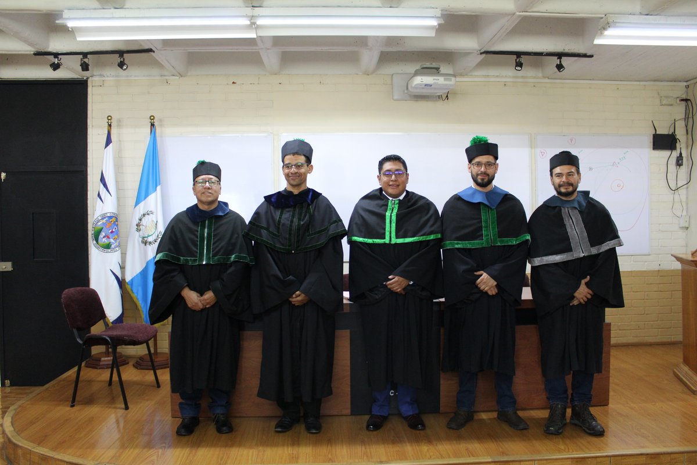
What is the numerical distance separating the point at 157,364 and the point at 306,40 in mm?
3212

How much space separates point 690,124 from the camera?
5234mm

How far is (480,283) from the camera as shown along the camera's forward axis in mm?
2939

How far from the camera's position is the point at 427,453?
2.72 metres

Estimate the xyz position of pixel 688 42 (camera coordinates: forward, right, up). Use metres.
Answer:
(3.90, 2.73, 1.53)

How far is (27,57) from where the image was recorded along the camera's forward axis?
4.75m

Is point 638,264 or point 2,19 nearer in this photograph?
point 2,19

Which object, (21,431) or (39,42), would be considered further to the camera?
(39,42)

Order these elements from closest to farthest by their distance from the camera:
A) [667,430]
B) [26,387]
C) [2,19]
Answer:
[667,430] < [2,19] < [26,387]

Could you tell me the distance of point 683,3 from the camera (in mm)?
3660

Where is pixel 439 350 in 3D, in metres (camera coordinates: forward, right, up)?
(3.23, 0.61, -0.78)

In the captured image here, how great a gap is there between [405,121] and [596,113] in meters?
2.08

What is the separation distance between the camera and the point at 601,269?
297cm

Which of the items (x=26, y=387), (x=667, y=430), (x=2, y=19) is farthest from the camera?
(x=26, y=387)

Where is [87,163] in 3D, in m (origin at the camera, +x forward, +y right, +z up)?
(4.86, -2.61, 0.69)

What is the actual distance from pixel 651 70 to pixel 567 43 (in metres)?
1.19

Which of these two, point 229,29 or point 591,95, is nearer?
point 229,29

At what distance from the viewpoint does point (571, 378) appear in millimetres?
3281

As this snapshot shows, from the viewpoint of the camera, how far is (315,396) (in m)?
2.99

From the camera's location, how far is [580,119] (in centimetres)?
515

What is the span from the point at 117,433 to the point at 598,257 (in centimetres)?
319

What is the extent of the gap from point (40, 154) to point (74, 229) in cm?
81

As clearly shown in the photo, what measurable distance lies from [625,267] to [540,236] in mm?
2766
